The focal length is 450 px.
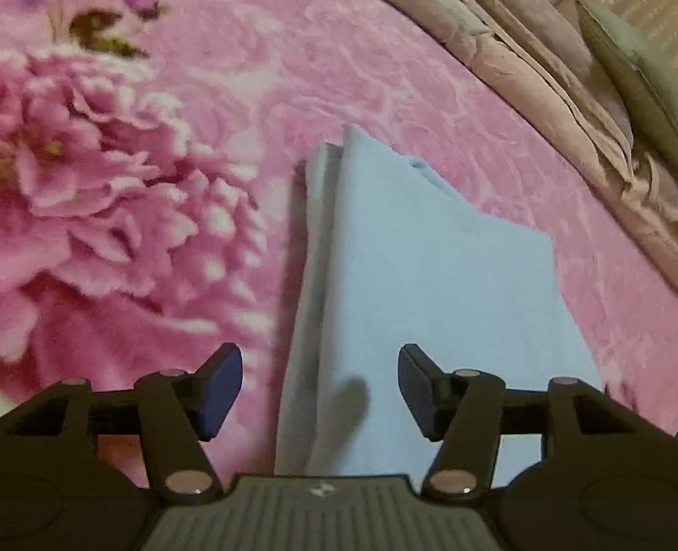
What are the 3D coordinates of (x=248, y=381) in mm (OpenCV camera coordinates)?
(-39, 46, 191)

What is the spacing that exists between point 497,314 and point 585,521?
0.23 meters

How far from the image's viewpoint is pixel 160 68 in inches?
10.09

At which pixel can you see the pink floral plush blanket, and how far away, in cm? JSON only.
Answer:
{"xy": [222, 57], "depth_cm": 30.2}

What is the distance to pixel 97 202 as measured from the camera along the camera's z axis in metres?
0.19

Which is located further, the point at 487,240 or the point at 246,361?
the point at 487,240

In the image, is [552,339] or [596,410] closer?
[596,410]

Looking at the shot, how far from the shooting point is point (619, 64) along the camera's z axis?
64.0 centimetres

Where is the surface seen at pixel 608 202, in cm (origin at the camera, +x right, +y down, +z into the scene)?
(51.9, -13.2, 75.9)

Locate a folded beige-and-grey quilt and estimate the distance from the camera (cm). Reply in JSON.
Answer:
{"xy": [500, 32], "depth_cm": 63.8}

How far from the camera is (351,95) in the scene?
1.254ft

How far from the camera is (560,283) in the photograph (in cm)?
45.9

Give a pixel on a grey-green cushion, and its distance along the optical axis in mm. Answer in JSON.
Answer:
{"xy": [646, 87], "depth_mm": 642}

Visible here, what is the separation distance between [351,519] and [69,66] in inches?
10.69

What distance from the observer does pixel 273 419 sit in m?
0.19

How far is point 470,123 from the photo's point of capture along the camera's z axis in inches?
21.24

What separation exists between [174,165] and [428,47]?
515 mm

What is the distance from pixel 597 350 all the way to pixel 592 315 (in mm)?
54

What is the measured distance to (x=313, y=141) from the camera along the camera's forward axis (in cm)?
30.9

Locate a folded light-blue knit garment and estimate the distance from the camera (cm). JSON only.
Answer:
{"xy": [428, 293], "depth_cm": 23.1}

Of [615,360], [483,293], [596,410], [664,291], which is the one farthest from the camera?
[664,291]
